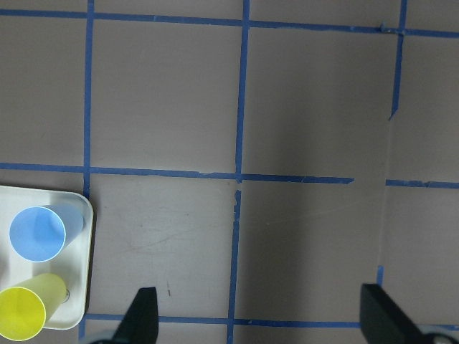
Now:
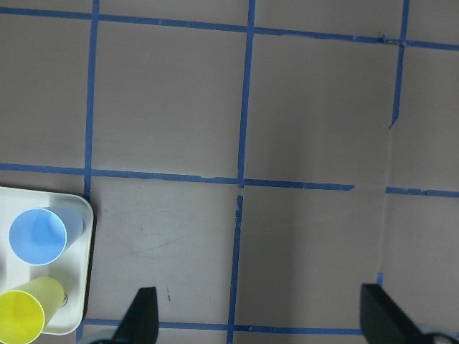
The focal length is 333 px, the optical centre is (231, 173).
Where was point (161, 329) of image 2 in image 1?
[161, 324]
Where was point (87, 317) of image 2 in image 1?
[89, 312]
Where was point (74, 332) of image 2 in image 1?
[76, 327]
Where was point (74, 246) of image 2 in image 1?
[75, 242]
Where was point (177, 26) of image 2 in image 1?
[172, 21]
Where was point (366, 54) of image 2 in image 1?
[364, 45]
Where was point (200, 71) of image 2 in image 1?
[196, 66]
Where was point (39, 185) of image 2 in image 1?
[40, 184]
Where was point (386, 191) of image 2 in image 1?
[386, 184]
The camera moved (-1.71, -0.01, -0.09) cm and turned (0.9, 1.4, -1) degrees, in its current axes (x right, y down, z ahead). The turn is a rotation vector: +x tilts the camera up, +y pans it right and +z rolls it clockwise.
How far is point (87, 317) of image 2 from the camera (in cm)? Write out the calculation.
Same point in image 1: (89, 312)
Lens distortion: small
With the camera's turn undone = (89, 312) rotated by (-0.9, -1.4, 1) degrees = (76, 317)
Disparity in x = 76 - 87 = -11 px
Pixels from centre = 76 - 231 = -155 px
Depth = (focal length * move right - pixels from centre * move ahead) / disparity = (333 * (-1.71) - (-155) * (-0.09)) / (-11) = (-569.43 - 13.95) / (-11) = -583.38 / (-11) = 53.0 cm
